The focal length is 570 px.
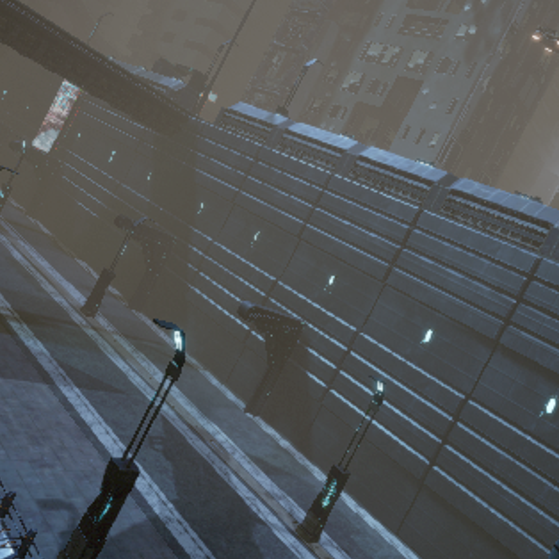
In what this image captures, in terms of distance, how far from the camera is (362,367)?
2396cm

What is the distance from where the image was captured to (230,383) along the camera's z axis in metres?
29.5

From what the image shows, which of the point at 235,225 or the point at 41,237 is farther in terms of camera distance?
the point at 41,237

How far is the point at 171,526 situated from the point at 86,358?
10.9m

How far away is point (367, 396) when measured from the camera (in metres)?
23.4

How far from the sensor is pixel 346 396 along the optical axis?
2412cm

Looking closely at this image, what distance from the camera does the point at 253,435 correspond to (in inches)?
973

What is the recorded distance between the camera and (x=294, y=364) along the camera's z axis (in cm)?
2666

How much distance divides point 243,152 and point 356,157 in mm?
8132

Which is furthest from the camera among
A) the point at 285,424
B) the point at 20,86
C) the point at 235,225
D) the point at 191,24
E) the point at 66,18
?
the point at 66,18

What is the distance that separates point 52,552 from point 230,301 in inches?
727

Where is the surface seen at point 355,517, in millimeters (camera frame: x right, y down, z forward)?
(2912, 8982, 21049)

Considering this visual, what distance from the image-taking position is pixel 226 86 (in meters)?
72.2

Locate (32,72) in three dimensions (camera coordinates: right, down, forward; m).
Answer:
(-21.72, -18.84, 58.33)

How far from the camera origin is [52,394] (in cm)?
2056

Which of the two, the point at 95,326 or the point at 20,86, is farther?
the point at 20,86

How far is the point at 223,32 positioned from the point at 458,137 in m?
38.8

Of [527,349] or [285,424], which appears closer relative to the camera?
[527,349]

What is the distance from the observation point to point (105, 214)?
42.1 m

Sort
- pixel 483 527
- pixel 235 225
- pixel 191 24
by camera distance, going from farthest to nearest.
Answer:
pixel 191 24
pixel 235 225
pixel 483 527

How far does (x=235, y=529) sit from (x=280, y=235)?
53.4 feet

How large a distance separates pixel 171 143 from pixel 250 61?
38.3m

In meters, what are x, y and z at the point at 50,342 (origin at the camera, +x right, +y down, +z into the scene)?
(-8.83, 2.59, 25.01)
